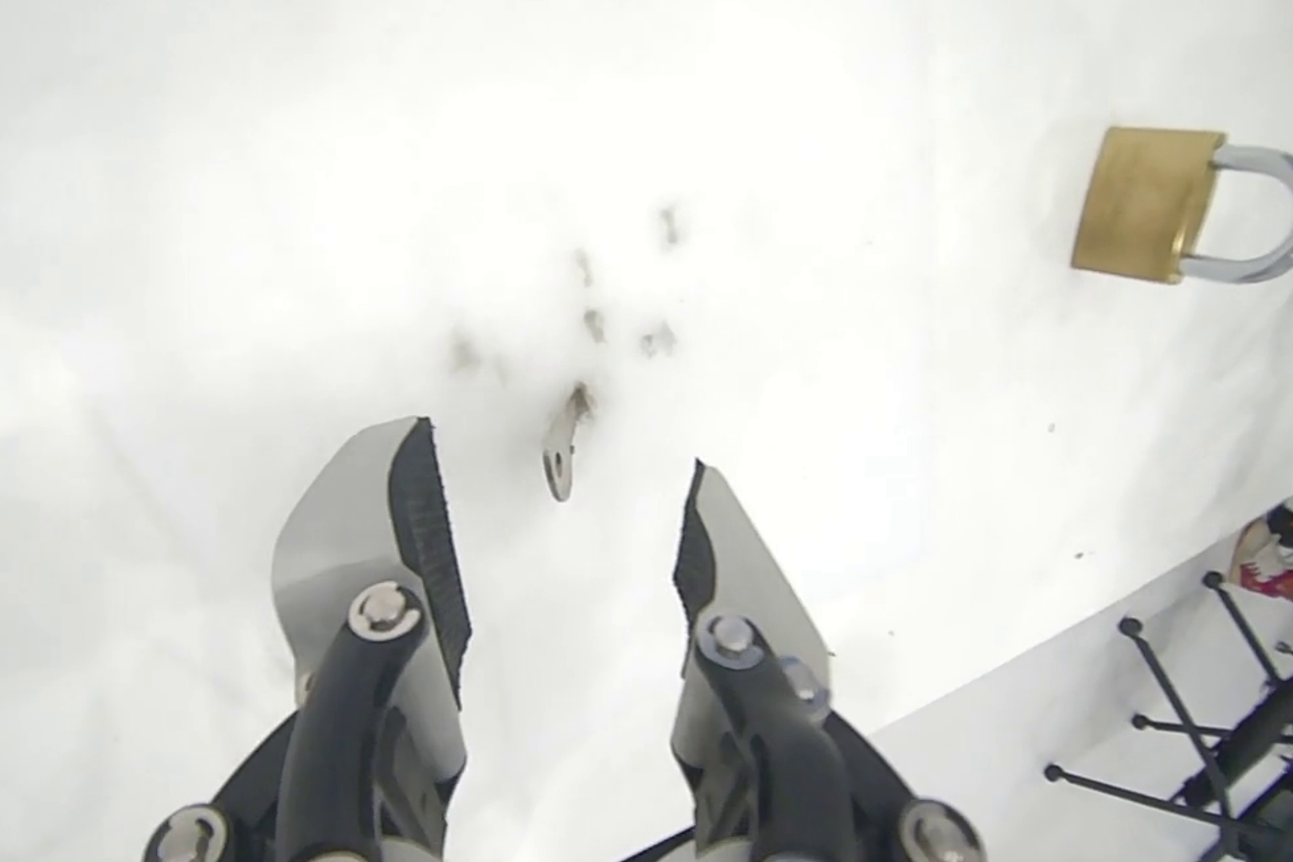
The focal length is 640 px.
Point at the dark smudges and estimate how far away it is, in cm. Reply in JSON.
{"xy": [592, 321], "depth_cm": 15.1}
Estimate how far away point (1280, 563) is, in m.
1.939
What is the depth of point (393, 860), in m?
0.064
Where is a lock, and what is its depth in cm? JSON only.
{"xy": [1152, 204], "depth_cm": 18.3}
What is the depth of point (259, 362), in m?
0.127
